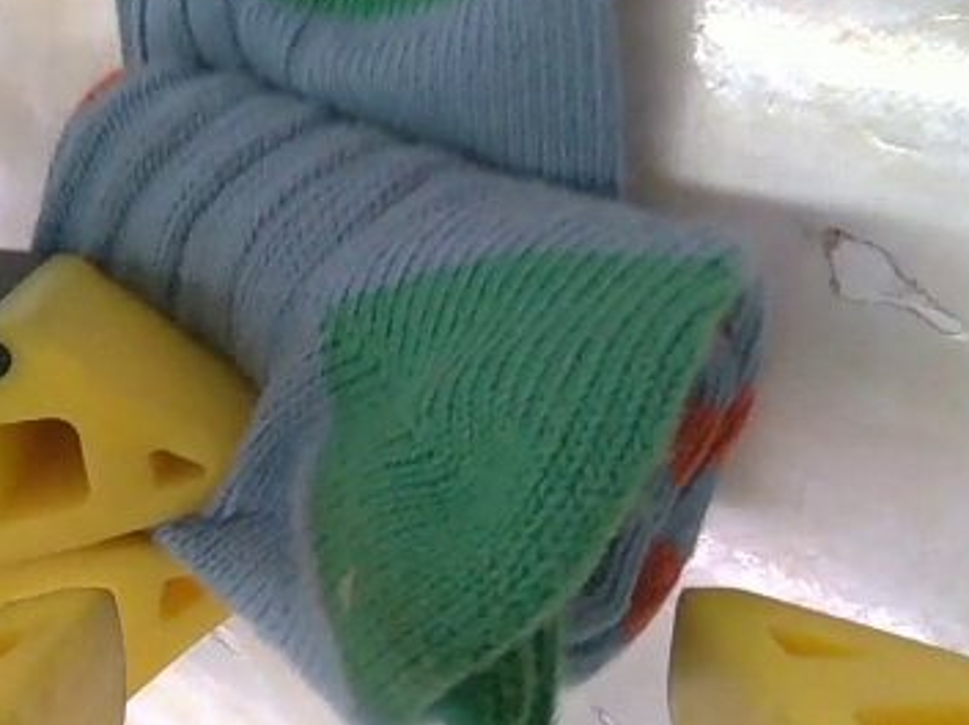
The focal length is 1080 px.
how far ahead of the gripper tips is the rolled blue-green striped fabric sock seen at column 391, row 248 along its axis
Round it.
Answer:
3 centimeters
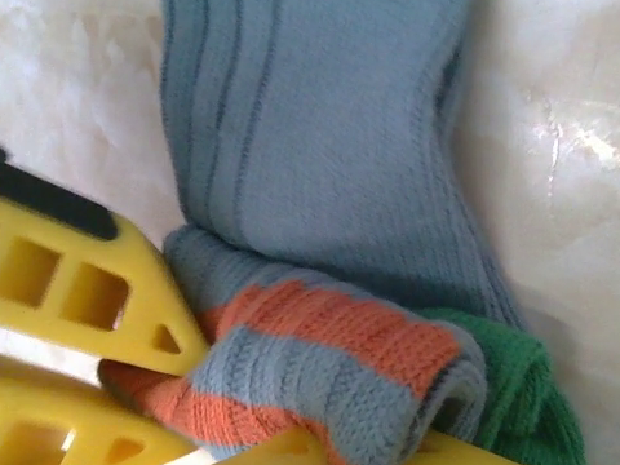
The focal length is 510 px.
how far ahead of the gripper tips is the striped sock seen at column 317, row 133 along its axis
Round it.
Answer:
4 centimeters
